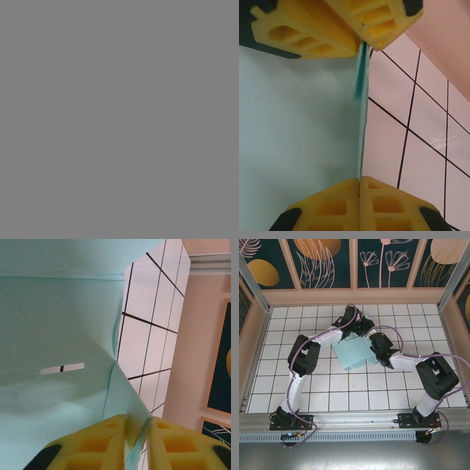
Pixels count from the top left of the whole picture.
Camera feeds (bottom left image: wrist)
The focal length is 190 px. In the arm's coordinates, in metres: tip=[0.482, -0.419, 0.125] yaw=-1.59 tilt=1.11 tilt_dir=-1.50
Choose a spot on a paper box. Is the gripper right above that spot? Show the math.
Paper box: at (47, 335)
Spot straight below the gripper: (11, 380)
Offset right in the picture: about 0.037 m
Offset up in the picture: about 0.024 m
Picture right, in the arm's axes = (cos(yaw), sin(yaw)) = (cos(-1.59), sin(-1.59)) = (-0.019, -1.000)
Picture up, in the arm's axes = (-sin(yaw), cos(yaw)) = (1.000, -0.019)
Move = offset right * picture right + offset up * picture up = 0.037 * (-0.019, -1.000) + 0.024 * (1.000, -0.019) = (0.023, -0.037) m
Goal = tip + move = (0.482, -0.419) + (0.023, -0.037) = (0.505, -0.456) m
Length of the move = sqrt(0.023^2 + (-0.037)^2) = 0.044 m
Lined up (within 0.02 m)? 0.044 >= 0.02, so no
